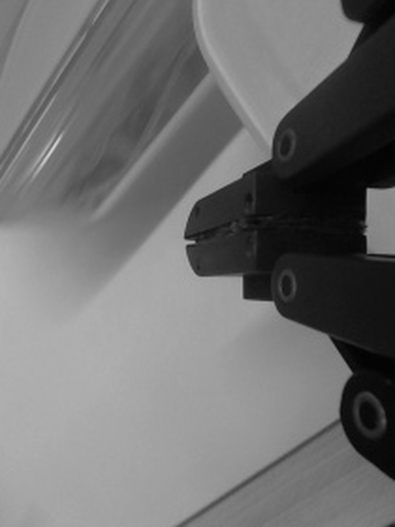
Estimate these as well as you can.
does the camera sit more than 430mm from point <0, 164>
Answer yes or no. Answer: No.
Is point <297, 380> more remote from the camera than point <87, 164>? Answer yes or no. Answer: No.
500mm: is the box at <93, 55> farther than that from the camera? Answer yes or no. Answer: No.
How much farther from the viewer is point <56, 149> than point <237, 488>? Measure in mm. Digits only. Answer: 34
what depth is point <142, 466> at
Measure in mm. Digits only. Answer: 199
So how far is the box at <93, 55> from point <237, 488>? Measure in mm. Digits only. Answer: 220
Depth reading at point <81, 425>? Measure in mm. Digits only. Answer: 214
